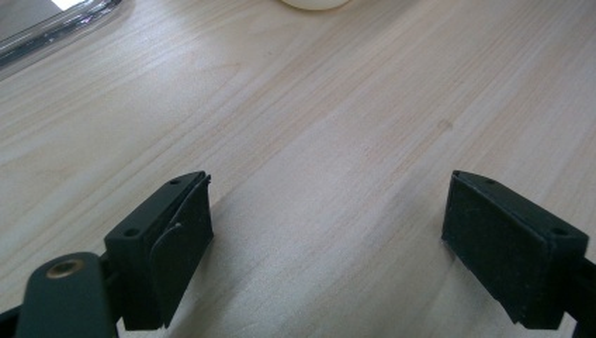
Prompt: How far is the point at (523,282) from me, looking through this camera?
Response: roughly 6.1 cm

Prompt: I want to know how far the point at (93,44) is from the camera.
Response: roughly 14.7 cm

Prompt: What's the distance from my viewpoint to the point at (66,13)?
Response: roughly 15.6 cm

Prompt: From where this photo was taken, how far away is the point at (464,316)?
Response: roughly 9.2 cm

